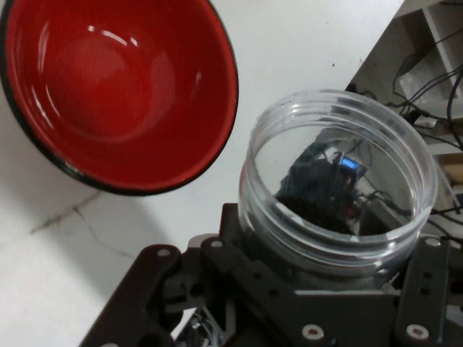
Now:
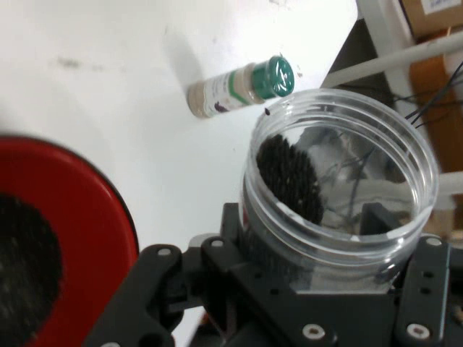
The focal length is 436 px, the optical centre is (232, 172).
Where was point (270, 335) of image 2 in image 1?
on the gripper
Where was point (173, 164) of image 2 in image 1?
[269, 25]
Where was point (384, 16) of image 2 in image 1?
out of view
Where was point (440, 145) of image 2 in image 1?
out of view
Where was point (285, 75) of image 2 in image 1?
out of view
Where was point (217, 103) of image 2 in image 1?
out of view
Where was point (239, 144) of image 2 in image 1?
[335, 18]
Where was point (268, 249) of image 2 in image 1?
moved
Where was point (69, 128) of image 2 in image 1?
out of view
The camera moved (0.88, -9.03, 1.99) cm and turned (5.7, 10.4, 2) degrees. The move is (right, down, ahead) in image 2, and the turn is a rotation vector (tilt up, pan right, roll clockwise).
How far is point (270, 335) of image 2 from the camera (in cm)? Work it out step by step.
In image 1: it moves with the camera, so can't triangulate
Depth by eye ≈ 10.1 cm
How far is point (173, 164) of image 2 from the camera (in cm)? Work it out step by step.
In image 1: (269, 25)
Lens distortion: small
With the camera's turn undone = (269, 25) rotated by (-5.7, -10.4, -2) degrees = (185, 72)
Parallax in y = 72 - 164 = -92 px
Pixels from centre = 72 - 172 = -100 px
Depth = (focal length * move down - pixels from centre * move ahead) / parallax = (436 * (-9.03) - (-100) * 1.99) / (-92) = (-3937.08 - (-199)) / (-92) = -3738.08 / (-92) = 40.6 cm
